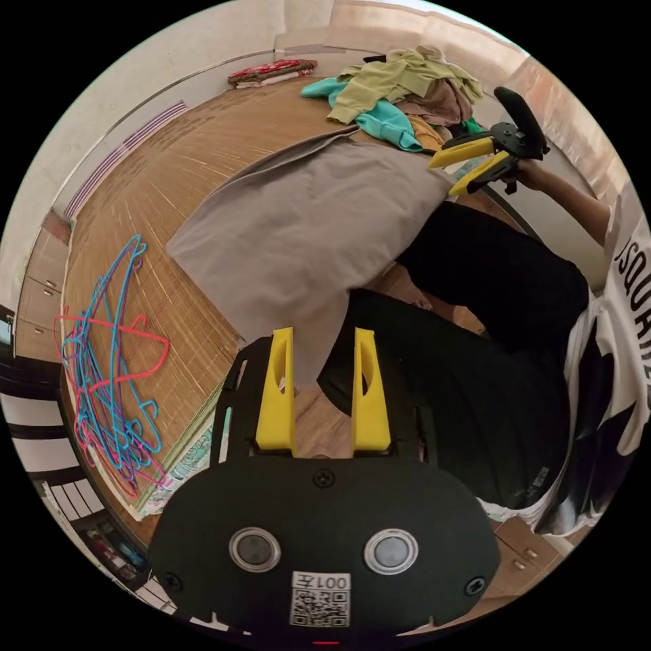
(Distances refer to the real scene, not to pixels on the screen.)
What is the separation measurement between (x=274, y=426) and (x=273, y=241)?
0.23 m

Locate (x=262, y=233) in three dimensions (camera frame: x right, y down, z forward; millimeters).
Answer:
(-91, -128, 228)

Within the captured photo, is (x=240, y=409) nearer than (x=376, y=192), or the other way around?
(x=240, y=409)

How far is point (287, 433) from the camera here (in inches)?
2.49

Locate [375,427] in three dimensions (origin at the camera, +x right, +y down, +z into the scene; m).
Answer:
(0.018, 0.038, 0.066)

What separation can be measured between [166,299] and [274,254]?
19.9 cm

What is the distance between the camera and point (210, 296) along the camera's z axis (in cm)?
22.4

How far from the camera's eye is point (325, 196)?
0.24 metres

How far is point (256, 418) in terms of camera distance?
0.07m

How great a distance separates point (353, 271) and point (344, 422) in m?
0.65

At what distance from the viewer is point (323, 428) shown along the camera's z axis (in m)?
0.70

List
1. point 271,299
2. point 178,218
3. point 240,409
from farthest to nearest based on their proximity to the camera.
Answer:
point 178,218 > point 271,299 > point 240,409

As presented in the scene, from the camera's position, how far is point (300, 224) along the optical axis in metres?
0.23

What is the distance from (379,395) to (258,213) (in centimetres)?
27.6

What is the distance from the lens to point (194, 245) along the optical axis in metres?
0.23

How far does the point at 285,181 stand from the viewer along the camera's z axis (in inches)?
10.15

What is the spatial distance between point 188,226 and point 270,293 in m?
0.21

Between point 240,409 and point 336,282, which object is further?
point 336,282

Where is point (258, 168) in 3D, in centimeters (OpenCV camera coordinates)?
(-13.4, -30.3, 26.9)

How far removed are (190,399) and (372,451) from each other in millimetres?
260

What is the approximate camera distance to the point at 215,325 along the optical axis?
0.739 feet

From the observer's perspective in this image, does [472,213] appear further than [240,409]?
Yes

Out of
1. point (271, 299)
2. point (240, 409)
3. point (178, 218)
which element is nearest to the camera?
point (240, 409)
